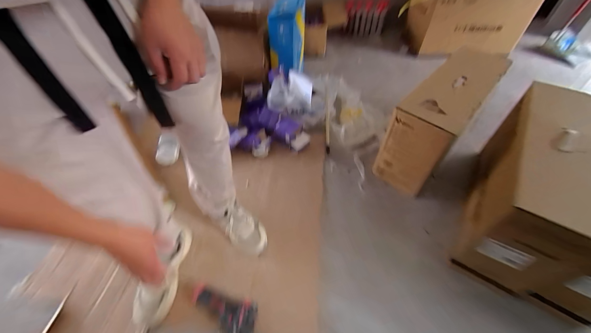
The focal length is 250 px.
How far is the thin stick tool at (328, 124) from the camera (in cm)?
125.6
